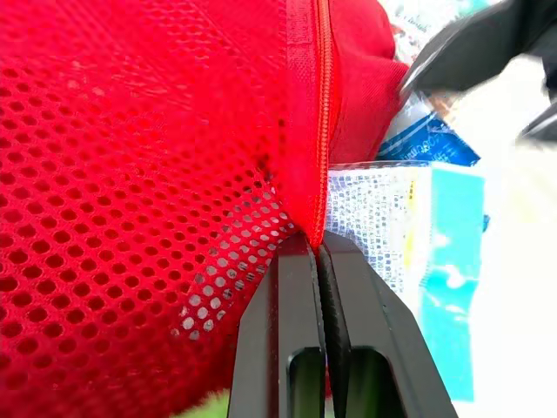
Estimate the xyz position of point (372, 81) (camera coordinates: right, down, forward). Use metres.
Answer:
(0.037, -0.050, 0.134)

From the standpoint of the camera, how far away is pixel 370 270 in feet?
0.237

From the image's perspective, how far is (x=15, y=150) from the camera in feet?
0.279

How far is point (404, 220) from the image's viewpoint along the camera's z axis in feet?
0.347

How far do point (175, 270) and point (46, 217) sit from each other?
33 millimetres

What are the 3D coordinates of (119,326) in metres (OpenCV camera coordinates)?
(-0.036, 0.026, 0.077)

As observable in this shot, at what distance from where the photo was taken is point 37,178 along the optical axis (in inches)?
3.29

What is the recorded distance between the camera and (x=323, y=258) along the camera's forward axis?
0.264 feet

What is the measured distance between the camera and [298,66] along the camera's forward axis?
0.359ft

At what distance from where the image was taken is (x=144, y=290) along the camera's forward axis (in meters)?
0.082

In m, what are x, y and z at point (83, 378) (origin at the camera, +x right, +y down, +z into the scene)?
(-0.041, 0.036, 0.072)

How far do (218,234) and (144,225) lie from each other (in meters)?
0.020

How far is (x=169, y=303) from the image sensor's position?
0.274 ft

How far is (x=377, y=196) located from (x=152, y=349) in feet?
0.249

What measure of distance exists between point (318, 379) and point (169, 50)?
0.109m

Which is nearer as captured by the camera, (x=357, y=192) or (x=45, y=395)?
(x=45, y=395)

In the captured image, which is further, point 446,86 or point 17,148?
point 446,86

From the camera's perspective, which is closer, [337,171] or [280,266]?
[280,266]

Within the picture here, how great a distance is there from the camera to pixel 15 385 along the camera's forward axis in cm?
6.7

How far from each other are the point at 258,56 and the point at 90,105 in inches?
2.22

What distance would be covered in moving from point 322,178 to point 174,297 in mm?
50
